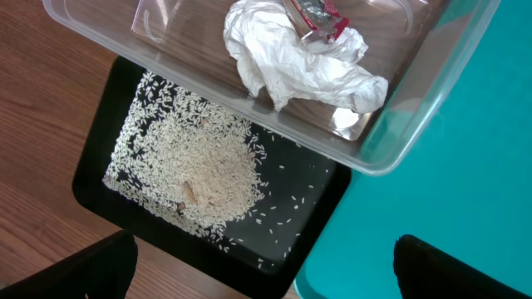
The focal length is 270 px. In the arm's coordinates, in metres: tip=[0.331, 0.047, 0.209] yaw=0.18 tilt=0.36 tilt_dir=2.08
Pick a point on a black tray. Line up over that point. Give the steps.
Black tray: at (263, 282)
Going straight down, the gripper lands at: (289, 158)
Error right in the picture ≈ -0.028 m
Error up in the picture ≈ -0.150 m
Picture right, in the arm's axes = (cos(yaw), sin(yaw)) = (cos(0.18), sin(0.18)) = (0.984, 0.179)
Picture up, in the arm's axes = (-sin(yaw), cos(yaw)) = (-0.179, 0.984)
Move = error right × picture right + error up × picture up = -0.028 × (0.984, 0.179) + (-0.150) × (-0.179, 0.984) = (-0.001, -0.153) m
Target = tip + move = (0.331, 0.047) + (-0.001, -0.153) = (0.330, -0.106) m
Length of the move = √((-0.001)² + (-0.153)²) = 0.153 m
Lined up to begin with (within 0.02 m)? 0.153 ≥ 0.02, so no
